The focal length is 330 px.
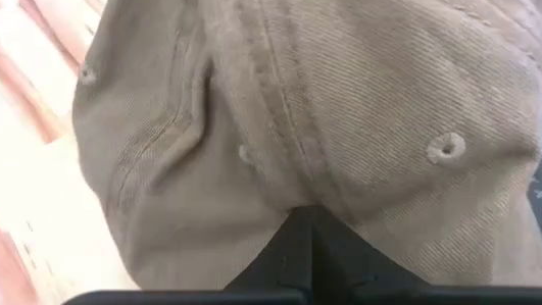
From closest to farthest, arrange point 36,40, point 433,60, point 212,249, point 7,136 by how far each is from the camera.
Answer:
point 433,60 < point 212,249 < point 7,136 < point 36,40

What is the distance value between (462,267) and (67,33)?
1.616ft

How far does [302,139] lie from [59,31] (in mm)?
456

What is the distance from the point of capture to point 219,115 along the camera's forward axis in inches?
4.56

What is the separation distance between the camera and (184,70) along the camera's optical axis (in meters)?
0.12

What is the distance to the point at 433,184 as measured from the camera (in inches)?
3.78

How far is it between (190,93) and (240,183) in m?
0.04

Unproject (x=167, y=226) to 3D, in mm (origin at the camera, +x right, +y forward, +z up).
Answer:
(-38, 123, -28)

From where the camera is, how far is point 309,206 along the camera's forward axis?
0.339 feet

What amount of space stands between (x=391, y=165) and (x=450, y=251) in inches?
1.23

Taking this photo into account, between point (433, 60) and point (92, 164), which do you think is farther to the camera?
point (92, 164)

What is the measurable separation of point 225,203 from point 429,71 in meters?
0.08

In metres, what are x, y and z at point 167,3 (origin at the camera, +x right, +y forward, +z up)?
(-0.039, 0.127, 0.056)

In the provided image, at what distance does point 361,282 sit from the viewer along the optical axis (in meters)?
0.06

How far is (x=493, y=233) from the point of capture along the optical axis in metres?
0.09

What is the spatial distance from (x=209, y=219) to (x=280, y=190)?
0.03m

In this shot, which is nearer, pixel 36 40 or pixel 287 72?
pixel 287 72

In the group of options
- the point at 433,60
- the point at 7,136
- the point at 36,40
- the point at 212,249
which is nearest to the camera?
the point at 433,60

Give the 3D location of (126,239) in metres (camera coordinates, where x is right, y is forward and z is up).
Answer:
(-0.058, 0.132, -0.035)

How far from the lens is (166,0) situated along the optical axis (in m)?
0.13

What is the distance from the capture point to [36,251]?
0.29 meters

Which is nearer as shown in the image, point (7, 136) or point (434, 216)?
point (434, 216)

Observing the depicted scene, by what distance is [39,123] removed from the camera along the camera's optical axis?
1.166 ft
